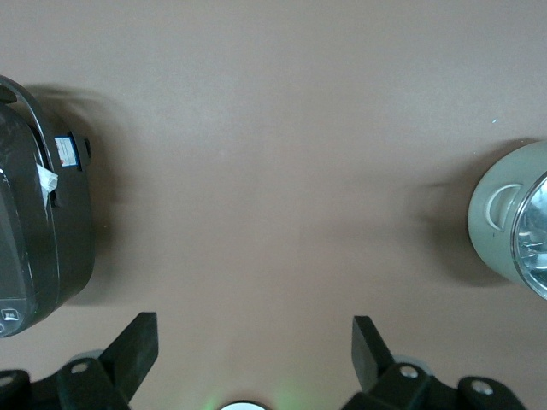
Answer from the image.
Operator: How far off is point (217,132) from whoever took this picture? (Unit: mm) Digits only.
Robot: 585
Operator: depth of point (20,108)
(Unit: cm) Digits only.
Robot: 47.0
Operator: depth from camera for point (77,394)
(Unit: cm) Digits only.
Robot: 9.0
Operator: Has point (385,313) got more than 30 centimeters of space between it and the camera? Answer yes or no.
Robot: yes
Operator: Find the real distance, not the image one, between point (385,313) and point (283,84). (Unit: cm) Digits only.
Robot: 46.9
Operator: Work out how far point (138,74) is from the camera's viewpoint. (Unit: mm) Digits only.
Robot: 569
